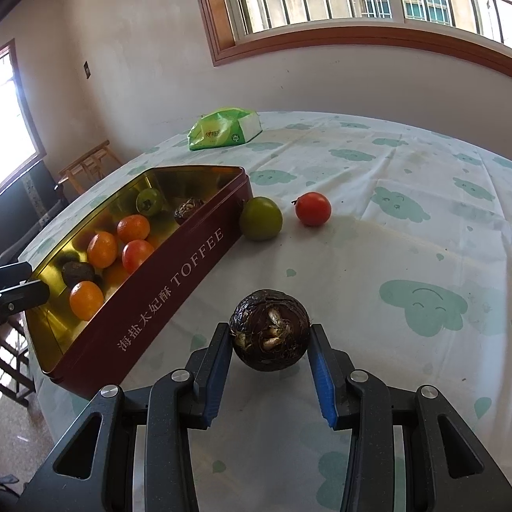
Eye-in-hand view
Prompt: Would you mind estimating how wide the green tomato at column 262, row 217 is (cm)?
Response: Around 3.5 centimetres across.

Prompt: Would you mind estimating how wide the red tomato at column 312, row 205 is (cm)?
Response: Around 3.0 centimetres across.

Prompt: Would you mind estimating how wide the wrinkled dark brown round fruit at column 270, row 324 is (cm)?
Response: Around 3.7 centimetres across.

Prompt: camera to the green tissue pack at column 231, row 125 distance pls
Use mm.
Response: 391 millimetres or so.

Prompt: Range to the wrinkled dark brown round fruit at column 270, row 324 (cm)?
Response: 10.3 centimetres, roughly.

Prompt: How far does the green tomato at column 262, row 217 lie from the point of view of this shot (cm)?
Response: Depth: 18.9 centimetres.

